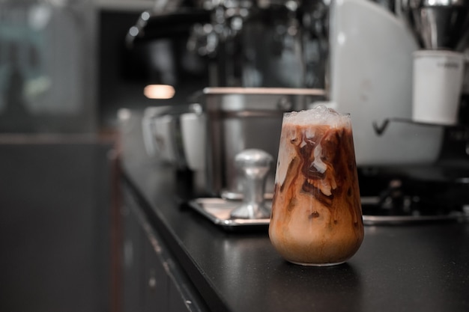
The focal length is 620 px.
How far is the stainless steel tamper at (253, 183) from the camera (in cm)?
82.3
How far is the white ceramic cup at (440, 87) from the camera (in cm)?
87.8
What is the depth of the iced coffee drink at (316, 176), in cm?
56.7
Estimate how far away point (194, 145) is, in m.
1.447
